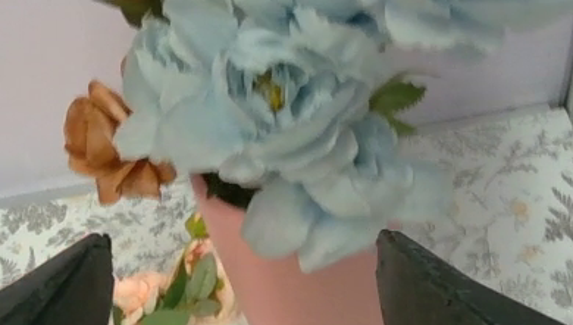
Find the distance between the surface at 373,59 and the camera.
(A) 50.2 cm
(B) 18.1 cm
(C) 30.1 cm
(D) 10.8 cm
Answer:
(B)
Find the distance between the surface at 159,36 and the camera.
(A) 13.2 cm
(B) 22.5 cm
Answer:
(B)
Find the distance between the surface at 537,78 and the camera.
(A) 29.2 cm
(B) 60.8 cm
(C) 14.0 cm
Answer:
(B)
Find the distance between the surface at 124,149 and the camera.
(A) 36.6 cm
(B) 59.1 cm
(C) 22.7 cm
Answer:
(C)
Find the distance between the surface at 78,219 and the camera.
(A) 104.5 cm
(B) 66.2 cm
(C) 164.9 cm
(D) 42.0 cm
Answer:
(B)
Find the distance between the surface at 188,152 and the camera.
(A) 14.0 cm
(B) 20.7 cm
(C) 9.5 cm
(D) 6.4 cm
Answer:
(B)
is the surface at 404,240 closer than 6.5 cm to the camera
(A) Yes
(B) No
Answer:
(B)
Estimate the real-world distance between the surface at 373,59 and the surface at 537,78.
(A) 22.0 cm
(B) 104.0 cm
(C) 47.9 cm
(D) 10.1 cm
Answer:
(C)
